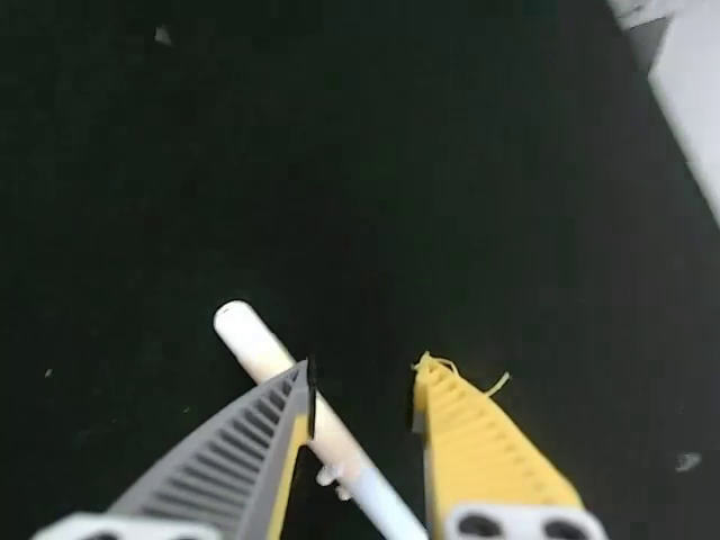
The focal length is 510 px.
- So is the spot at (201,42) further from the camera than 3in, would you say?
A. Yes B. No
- A
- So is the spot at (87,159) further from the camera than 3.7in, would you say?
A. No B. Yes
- B
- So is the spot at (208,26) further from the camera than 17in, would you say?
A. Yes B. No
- B
